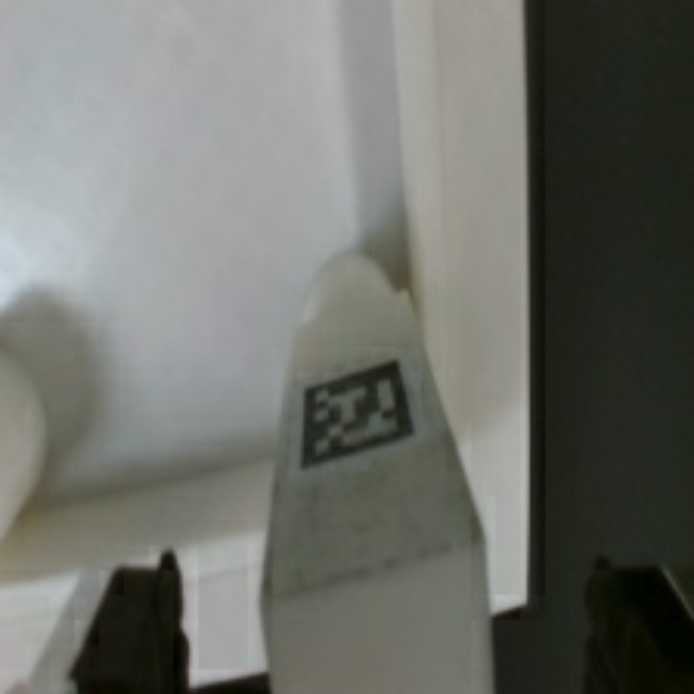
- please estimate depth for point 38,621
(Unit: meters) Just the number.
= 0.142
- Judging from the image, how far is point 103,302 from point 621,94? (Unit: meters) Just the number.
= 0.160
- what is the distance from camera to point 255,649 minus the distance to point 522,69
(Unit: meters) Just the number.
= 0.027
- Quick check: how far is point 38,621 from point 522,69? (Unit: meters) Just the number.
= 0.157
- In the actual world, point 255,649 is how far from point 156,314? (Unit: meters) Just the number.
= 0.065
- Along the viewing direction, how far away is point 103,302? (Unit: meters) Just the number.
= 0.150
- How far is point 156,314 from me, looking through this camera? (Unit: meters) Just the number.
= 0.151
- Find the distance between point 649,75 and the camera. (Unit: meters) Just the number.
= 0.146
